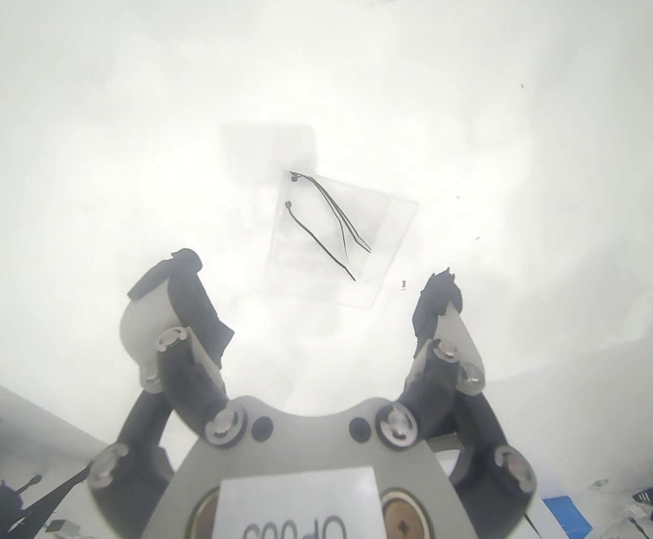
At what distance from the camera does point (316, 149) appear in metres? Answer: 0.172 m.
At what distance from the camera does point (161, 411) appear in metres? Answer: 0.077 m.
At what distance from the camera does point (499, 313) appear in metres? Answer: 0.253 m.
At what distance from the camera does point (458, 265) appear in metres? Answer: 0.223 m.
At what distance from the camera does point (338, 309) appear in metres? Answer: 0.242 m.
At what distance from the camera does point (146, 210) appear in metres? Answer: 0.188 m.
